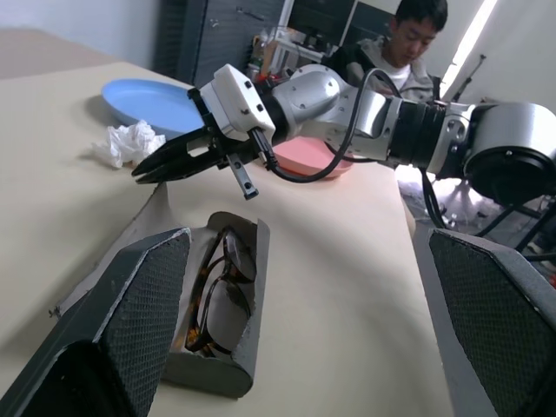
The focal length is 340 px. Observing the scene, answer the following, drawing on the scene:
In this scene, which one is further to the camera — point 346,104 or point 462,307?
point 346,104

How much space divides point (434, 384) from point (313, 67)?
29.2 centimetres

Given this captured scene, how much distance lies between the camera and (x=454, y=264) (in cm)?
8.9

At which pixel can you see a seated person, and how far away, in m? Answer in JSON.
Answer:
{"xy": [408, 40], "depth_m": 1.088}

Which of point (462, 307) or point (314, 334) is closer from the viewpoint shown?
point (462, 307)

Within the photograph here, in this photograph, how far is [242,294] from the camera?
0.817ft

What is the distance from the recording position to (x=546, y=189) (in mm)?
279

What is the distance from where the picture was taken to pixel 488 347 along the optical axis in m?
0.073

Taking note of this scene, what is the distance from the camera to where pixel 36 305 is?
21.3 cm

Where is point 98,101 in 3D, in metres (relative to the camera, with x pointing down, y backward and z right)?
(-0.165, -0.515, -0.272)

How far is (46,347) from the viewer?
2.21 inches

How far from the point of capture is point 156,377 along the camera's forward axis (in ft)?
0.248

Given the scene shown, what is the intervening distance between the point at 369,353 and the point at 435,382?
5.5 cm

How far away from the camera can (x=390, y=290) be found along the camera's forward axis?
0.345m

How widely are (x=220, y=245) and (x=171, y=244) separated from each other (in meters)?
0.209

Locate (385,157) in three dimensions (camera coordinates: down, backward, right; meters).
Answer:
(-0.051, -0.335, 0.106)

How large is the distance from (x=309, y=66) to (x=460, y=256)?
0.284 meters

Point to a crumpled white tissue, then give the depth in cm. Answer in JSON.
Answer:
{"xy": [125, 142], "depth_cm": 38.4}

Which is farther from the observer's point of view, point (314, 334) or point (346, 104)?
point (346, 104)
